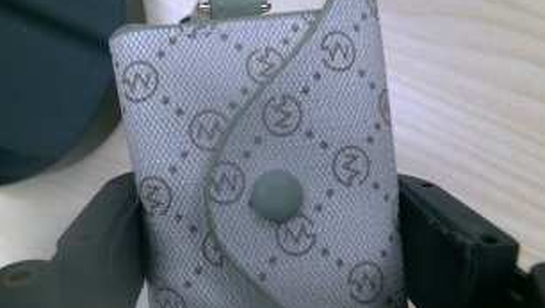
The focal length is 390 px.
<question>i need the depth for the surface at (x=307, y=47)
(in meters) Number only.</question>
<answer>0.079</answer>
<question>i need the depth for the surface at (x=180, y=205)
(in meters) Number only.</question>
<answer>0.077</answer>
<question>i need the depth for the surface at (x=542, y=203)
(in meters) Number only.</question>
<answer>0.194</answer>
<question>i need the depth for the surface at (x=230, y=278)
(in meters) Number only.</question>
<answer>0.078</answer>
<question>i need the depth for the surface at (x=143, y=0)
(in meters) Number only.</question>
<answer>0.188</answer>
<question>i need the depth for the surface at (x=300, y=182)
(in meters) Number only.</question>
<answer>0.079</answer>
